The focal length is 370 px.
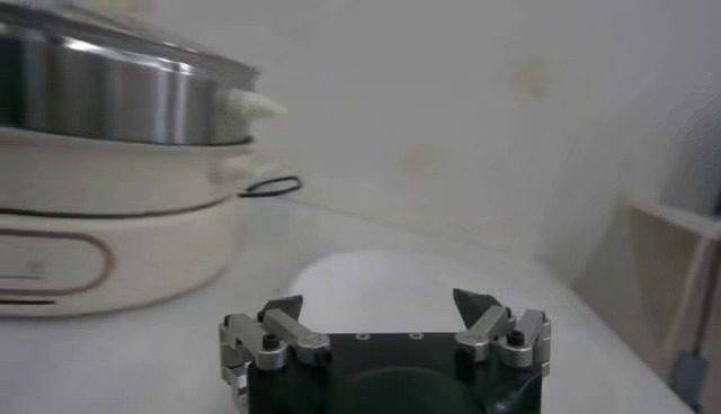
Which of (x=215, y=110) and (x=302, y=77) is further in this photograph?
(x=302, y=77)

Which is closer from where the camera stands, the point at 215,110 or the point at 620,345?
the point at 215,110

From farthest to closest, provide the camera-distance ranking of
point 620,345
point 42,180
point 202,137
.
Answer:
point 620,345, point 202,137, point 42,180

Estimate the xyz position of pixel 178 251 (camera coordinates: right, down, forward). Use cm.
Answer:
(-16.2, 3.3, 32.4)

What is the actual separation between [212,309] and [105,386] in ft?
0.366

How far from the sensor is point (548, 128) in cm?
69.4

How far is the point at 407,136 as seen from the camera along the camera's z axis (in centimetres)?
71.3

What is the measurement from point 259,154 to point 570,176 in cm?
60.8

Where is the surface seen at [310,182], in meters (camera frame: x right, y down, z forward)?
(-0.106, -0.062, 0.743)

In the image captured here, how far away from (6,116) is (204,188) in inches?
5.39

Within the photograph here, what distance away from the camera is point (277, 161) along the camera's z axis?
737 millimetres

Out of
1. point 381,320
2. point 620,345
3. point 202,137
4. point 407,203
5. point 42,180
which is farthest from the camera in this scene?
point 407,203

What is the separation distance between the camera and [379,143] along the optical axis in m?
0.719

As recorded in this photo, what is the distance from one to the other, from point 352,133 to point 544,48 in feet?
1.247

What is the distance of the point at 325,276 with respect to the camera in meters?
0.420

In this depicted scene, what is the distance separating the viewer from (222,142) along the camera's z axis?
32.9 centimetres

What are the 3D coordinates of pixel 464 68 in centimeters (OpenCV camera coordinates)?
(18.6, -26.8, 67.9)

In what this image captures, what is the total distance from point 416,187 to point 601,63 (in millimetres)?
398

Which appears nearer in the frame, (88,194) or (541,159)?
(88,194)

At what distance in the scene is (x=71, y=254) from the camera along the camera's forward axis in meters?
0.271

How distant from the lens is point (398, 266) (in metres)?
0.496

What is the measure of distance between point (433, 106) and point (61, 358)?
0.635m

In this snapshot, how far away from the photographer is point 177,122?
281 millimetres
